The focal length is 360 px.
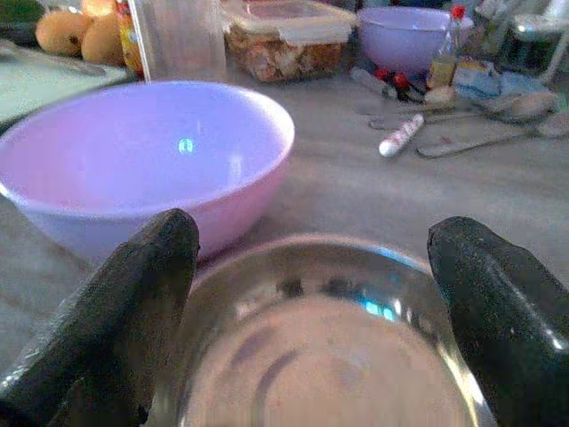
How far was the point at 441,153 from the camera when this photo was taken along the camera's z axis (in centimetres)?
30.6

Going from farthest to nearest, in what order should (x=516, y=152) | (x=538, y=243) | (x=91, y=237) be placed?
(x=516, y=152) → (x=538, y=243) → (x=91, y=237)

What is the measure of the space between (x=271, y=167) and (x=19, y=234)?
180 millimetres

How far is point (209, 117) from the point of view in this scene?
244mm

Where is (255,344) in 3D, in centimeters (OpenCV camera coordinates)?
(-1.2, 5.8, 15.3)

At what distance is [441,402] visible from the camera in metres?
0.130

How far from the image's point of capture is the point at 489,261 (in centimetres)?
7.1

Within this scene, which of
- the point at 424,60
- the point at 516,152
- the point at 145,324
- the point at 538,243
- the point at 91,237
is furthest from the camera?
the point at 424,60

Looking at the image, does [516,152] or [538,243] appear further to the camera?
[516,152]

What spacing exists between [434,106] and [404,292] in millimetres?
276

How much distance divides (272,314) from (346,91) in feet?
1.165

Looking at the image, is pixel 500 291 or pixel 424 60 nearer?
pixel 500 291

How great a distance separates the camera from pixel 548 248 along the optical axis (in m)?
0.208

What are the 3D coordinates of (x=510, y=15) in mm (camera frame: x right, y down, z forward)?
(290, -248, 462)

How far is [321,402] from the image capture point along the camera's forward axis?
136 millimetres

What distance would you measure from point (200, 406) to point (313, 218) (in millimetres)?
132

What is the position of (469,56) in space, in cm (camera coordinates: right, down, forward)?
(25.8, -21.2, 50.0)

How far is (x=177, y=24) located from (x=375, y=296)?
0.967 feet

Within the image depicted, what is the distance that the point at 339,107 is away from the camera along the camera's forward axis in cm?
40.9

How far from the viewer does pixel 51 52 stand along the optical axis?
47.3 cm

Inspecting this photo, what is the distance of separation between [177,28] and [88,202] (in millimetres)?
200

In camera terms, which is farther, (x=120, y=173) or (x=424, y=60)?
(x=424, y=60)

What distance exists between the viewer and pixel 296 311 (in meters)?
0.163
